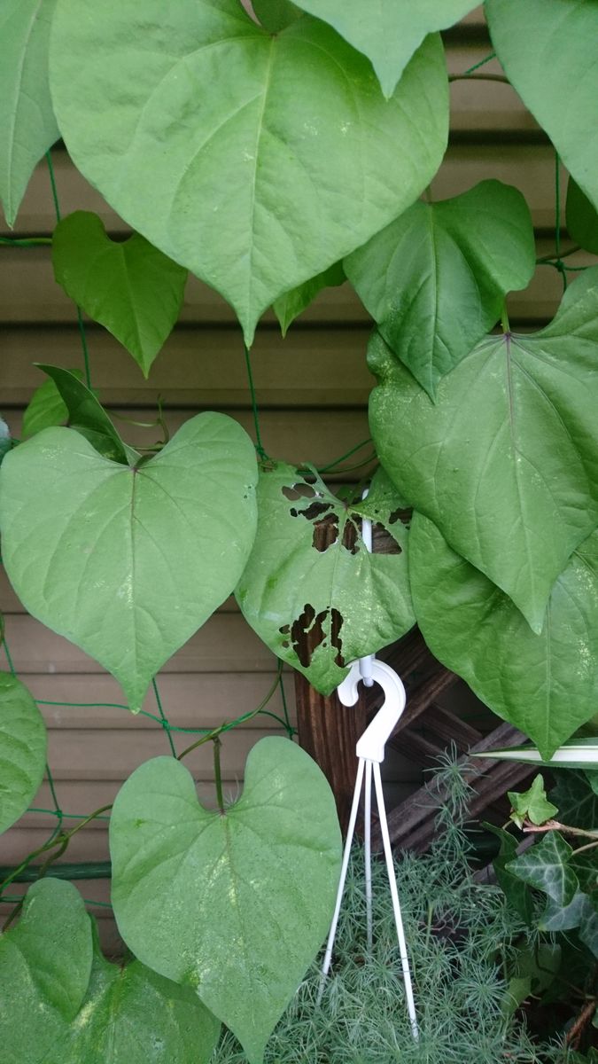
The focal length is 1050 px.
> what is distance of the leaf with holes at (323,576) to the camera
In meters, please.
0.590 meters
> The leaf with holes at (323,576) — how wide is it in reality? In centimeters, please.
9.7 centimeters
